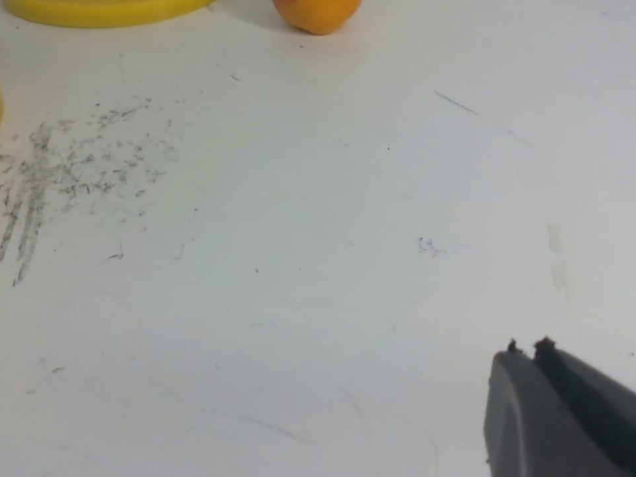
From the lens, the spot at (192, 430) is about 9.1 inches away.
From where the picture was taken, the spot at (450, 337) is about 10.6 inches away.
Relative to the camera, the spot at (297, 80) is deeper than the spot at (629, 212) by 4.3 inches.
